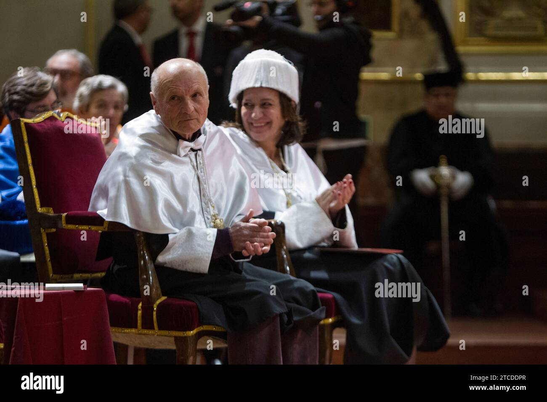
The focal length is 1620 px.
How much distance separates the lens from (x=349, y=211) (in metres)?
7.37

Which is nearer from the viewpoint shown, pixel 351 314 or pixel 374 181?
pixel 351 314

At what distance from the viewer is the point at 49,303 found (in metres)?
5.37

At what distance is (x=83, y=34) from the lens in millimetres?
13133

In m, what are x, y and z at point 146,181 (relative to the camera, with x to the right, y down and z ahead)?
(-0.48, -0.07, 6.07)

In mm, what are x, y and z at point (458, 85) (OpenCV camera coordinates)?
(1389, -863, 12172)

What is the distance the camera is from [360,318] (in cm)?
679

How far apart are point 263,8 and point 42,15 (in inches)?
158

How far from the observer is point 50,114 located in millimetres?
6883

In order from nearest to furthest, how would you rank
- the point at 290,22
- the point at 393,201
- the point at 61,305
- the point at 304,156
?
the point at 61,305 → the point at 304,156 → the point at 290,22 → the point at 393,201

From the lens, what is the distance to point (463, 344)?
9.20 metres

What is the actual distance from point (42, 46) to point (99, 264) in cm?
630

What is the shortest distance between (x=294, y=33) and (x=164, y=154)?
316cm

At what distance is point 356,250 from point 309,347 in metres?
0.84

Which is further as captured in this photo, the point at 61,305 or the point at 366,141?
the point at 366,141

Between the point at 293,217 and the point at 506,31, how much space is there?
6965mm

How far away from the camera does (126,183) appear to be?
238 inches

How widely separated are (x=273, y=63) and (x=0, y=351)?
7.85 feet

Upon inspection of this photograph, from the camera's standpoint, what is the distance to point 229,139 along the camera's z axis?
686cm

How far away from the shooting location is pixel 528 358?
375 inches

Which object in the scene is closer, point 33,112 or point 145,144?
point 145,144

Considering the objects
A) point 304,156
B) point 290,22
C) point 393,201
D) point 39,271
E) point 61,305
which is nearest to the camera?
point 61,305

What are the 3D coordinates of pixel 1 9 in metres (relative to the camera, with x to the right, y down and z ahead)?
(-2.14, -1.51, 12.80)
